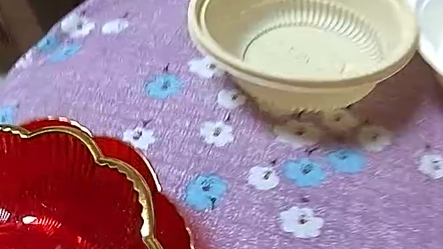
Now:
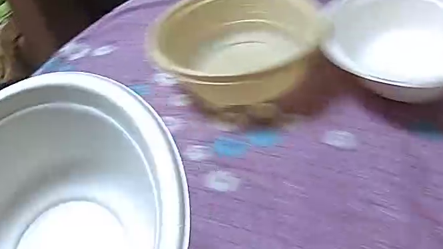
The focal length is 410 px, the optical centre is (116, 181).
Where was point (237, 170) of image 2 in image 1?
[318, 206]
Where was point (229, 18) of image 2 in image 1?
out of view
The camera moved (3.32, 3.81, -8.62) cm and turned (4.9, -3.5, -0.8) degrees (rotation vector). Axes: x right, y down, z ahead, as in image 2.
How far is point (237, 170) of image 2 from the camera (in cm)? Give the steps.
Match in image 1: (318, 206)
Lens distortion: too large to triangulate
Depth by eye ~ 26.9 cm
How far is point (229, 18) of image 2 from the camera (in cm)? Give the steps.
Match in image 1: out of view, so can't triangulate
Depth by eye ~ 35.3 cm
